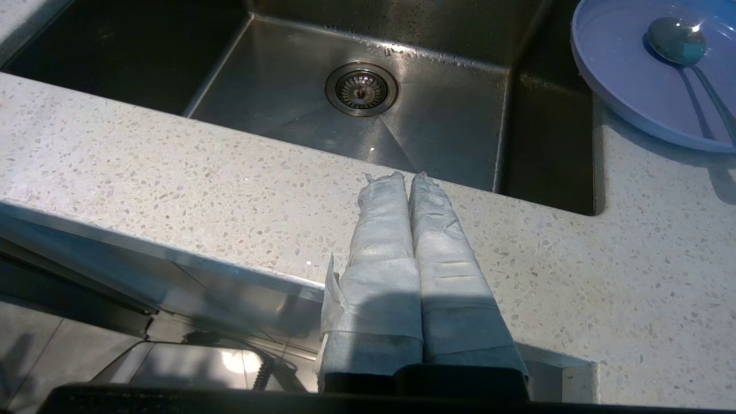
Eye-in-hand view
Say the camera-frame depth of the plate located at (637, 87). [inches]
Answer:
It's 12.6 inches away.
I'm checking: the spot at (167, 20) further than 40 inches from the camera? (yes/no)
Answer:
no
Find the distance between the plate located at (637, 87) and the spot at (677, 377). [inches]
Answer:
They're about 9.4 inches apart.
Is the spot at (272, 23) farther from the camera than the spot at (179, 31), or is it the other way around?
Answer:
The spot at (272, 23) is farther.
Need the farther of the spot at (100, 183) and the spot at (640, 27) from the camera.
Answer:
the spot at (640, 27)
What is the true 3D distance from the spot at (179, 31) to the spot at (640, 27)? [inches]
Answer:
22.0 inches or so.
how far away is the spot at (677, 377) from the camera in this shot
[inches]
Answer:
About 8.6 inches.
